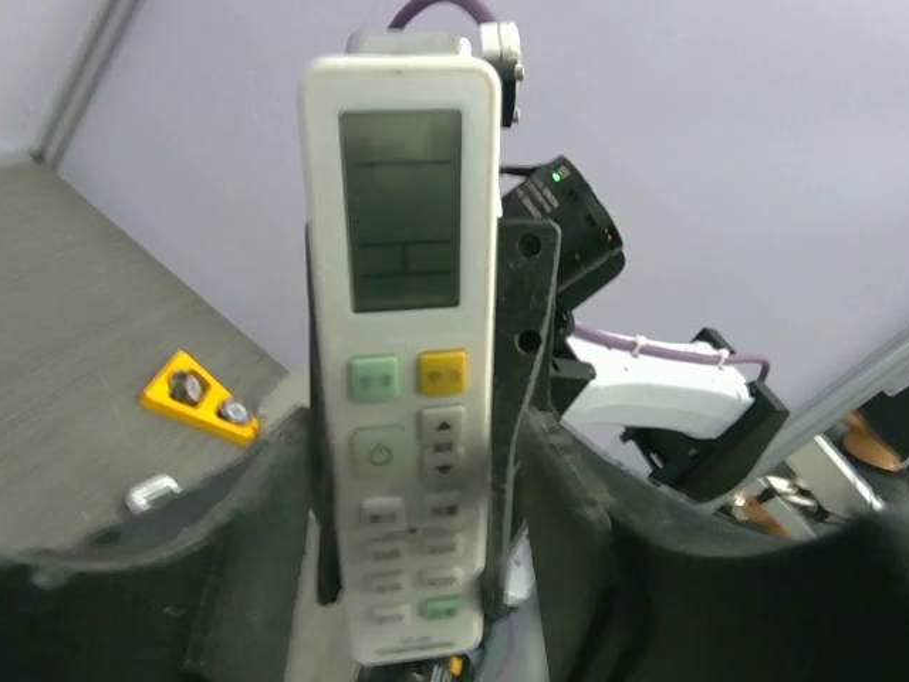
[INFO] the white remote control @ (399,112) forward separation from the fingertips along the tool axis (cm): 1.4
